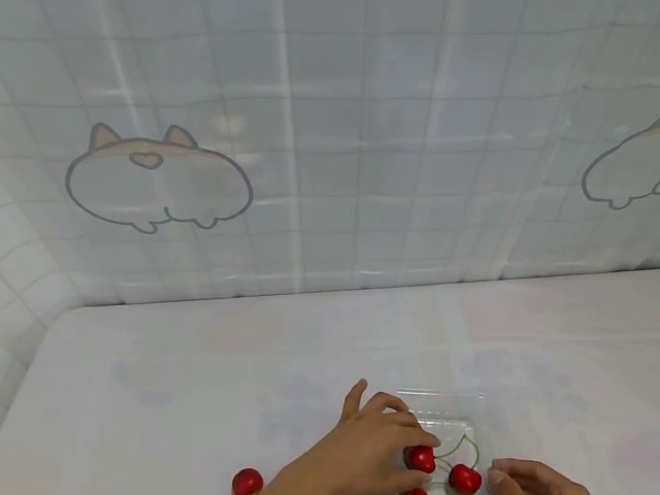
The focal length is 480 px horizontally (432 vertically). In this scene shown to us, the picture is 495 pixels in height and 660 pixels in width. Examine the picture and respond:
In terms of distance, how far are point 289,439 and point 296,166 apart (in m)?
0.354

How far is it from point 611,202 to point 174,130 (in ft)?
1.806

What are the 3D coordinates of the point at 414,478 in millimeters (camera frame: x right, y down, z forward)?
(83, 250, 474)

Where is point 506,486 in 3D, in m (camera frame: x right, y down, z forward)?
(0.171, 0.256, 0.469)

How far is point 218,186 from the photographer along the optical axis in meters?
0.560

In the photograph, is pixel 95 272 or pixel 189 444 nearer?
pixel 189 444

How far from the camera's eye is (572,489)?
447 millimetres

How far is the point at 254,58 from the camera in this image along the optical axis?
0.443m

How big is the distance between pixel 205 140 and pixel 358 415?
0.356 m

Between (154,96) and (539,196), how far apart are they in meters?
0.468

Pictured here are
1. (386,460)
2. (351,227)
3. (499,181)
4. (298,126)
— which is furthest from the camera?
(351,227)

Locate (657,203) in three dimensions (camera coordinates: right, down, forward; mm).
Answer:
(440, -66, 631)

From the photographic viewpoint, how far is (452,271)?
0.732 meters

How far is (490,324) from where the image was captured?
2.232ft

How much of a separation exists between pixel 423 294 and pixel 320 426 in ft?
0.858

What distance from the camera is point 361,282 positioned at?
0.744 metres

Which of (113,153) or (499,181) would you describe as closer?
(113,153)

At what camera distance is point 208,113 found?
48.4 cm

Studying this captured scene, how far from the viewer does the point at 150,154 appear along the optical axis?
1.707ft

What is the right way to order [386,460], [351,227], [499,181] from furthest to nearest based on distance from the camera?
[351,227], [499,181], [386,460]

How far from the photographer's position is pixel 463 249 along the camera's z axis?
686mm

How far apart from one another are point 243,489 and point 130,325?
1.064 feet

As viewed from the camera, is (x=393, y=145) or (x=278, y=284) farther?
(x=278, y=284)
